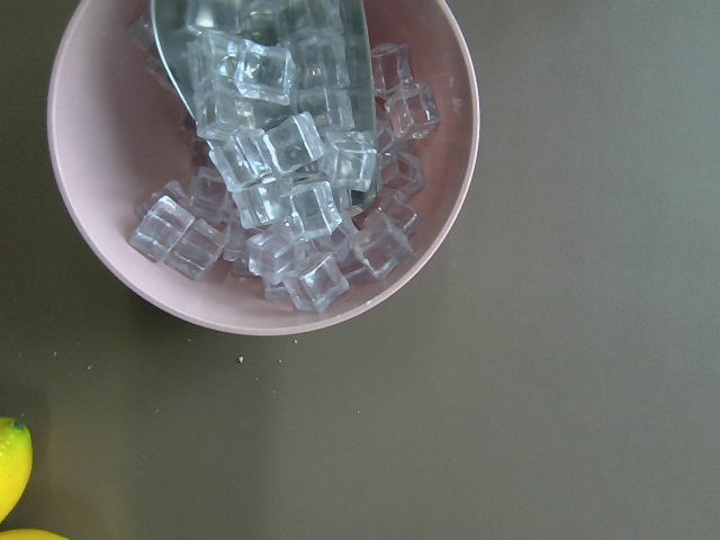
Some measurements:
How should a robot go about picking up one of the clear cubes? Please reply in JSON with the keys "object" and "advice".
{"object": "clear cube", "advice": "Grip one loose cube gently by two opposite sides and lift it straight up so its neighbours stay put."}
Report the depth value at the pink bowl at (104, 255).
0.24 meters
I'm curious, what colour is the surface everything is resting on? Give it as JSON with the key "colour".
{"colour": "grey"}
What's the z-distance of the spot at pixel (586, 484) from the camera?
0.35 meters
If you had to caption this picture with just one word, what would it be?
Ice
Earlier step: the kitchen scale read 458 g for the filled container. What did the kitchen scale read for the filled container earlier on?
458 g
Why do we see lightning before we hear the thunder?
Light travels much faster than sound, so the flash reaches us first.
